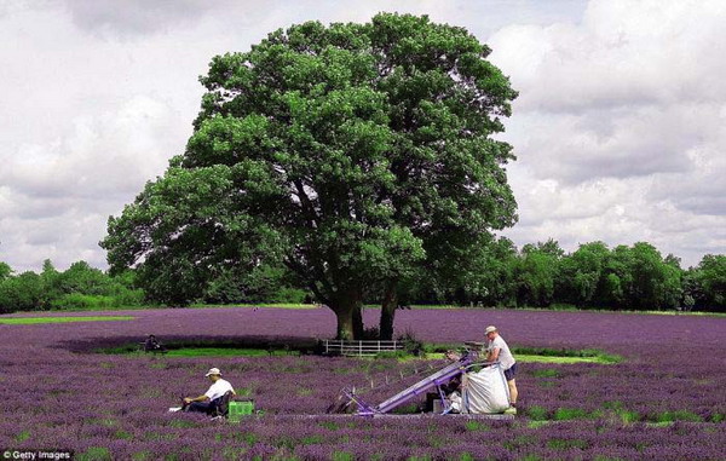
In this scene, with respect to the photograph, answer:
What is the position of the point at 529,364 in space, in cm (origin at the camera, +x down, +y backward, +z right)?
(528, -3170, 654)

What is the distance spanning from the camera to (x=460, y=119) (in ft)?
129

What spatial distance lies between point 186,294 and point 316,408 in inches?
741

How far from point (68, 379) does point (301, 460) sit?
1440 centimetres

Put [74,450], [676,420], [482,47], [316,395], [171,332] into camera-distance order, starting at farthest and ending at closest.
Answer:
[171,332] > [482,47] > [316,395] > [676,420] > [74,450]

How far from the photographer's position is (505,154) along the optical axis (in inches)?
1622

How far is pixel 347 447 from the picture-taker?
42.9 feet

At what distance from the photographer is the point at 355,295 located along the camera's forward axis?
38969mm

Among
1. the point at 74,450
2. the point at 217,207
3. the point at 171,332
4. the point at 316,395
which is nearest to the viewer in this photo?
the point at 74,450

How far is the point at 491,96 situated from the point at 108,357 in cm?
2159

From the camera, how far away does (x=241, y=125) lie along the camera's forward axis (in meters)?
33.9

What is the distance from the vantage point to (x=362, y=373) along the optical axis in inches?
1080

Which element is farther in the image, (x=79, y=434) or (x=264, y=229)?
(x=264, y=229)

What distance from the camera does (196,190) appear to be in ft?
109

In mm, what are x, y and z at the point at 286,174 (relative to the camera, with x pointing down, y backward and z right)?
(-2398, -34750, -3310)

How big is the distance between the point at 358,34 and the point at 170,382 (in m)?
22.1

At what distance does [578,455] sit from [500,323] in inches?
2442

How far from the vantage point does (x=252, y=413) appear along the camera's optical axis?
55.7ft

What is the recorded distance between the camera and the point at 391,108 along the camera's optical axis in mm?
37781

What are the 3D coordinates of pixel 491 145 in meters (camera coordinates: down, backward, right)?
(-4.08, -38.81, 6.20)

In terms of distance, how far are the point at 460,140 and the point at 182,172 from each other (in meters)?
12.5

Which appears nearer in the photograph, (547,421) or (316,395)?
(547,421)

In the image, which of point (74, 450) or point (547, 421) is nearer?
point (74, 450)
